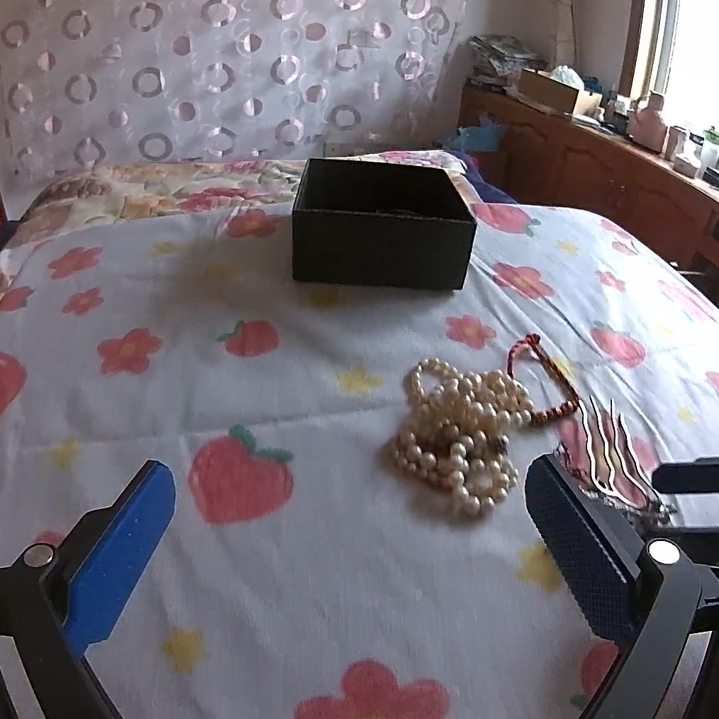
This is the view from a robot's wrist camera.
Input: Need to know the nearer one: the bedspread at pixel (314, 620) or the black box at pixel (369, 223). Return JSON.
Output: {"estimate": "bedspread"}
Input: Would the black box at pixel (369, 223) make it through a 200 mm-wide passage? Return JSON.
Output: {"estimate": true}
Input: For the log: distance between the bedspread at pixel (314, 620) and the black box at pixel (369, 223) (mm)? Return JSON.
Output: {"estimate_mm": 234}
